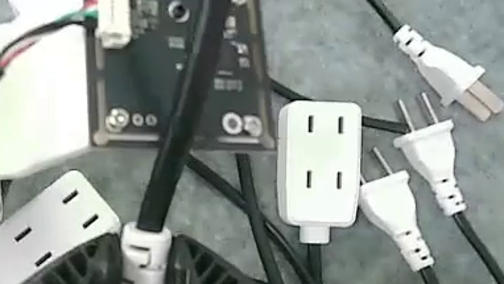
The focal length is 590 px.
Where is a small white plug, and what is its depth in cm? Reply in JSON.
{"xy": [387, 201], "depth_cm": 24.0}
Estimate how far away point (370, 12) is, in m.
0.275
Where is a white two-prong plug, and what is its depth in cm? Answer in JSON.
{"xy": [428, 145], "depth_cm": 24.8}
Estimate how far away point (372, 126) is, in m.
0.254
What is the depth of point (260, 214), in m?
0.242
